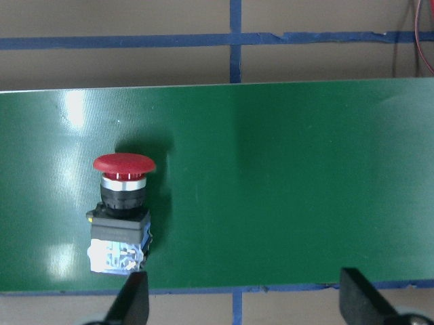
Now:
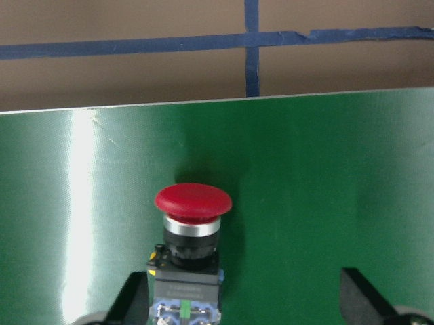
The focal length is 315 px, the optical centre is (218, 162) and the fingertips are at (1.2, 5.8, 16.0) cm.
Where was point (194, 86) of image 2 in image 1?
[186, 75]
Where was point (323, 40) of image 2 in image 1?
[294, 41]
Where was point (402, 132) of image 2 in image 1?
[344, 114]
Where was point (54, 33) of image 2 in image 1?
[70, 29]
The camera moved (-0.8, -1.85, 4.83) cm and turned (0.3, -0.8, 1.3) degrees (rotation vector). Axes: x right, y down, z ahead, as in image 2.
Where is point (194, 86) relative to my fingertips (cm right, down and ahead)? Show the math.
Same point in image 1: (186, 75)
Lens distortion: small
Corrected for the turn = (186, 75) rotated by (-0.3, 0.8, -1.3) degrees = (189, 78)
Parallax in y = 78 - 86 = -8 px, too small to triangulate
Depth by eye ≈ 23.6 cm
Right of the camera = (x - centre x) * depth / focal length = (194 - 218) * 23.6 / 315 = -1.8 cm
Down from the camera = (y - centre y) * depth / focal length = (86 - 162) * 23.6 / 315 = -5.7 cm
From the fingertips = (right, down, depth) - fingertips = (-1.8, -5.7, 23.6) - (1.2, 5.8, 16.0) = (-3.0, -11.5, 7.6) cm
If I closed now, would that point be between the fingertips? no
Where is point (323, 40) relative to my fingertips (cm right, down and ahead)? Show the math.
Same point in image 1: (294, 41)
Lens distortion: small
Corrected for the turn = (294, 41) rotated by (-0.3, 0.8, -1.3) degrees = (296, 41)
Parallax in x = 296 - 323 = -27 px
Pixels from centre = 296 - 218 = 78 px
Depth = (focal length * move right - pixels from centre * move ahead) / parallax = (315 * (-0.8) - 78 * 4.83) / (-27) = (-252 - 376.74) / (-27) = -628.74 / (-27) = 23.3 cm
Right of the camera = (x - centre x) * depth / focal length = (323 - 218) * 23.3 / 315 = 7.8 cm
Down from the camera = (y - centre y) * depth / focal length = (40 - 162) * 23.3 / 315 = -9.0 cm
From the fingertips = (right, down, depth) - fingertips = (7.8, -9.0, 23.3) - (1.2, 5.8, 16.0) = (6.6, -14.8, 7.3) cm
If I closed now, would that point be between the fingertips? no
